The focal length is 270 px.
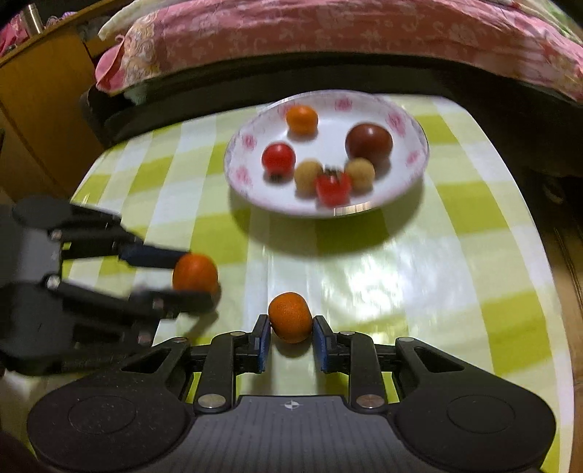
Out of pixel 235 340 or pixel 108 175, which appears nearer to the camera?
pixel 235 340

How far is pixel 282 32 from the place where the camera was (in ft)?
0.78

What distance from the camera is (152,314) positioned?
0.13 metres

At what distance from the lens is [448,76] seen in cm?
24.3

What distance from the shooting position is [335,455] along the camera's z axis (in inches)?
1.51

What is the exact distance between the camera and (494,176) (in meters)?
0.20

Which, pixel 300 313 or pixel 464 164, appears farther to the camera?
pixel 464 164

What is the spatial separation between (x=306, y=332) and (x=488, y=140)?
282 mm

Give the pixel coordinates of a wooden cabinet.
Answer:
[40, 91]

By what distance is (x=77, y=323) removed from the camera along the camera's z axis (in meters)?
0.09

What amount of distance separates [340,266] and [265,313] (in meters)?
0.06

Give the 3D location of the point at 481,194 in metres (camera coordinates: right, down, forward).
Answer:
(0.168, -0.056, 0.194)

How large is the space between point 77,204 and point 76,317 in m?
0.10

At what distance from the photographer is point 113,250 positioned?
154 millimetres

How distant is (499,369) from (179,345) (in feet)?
0.60

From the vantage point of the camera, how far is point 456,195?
0.654 feet

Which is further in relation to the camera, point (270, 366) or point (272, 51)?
point (272, 51)

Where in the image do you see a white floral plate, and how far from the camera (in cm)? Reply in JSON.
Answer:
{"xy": [408, 120], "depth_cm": 21.5}

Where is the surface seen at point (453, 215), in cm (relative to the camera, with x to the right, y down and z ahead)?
(12.9, -3.3, 19.1)
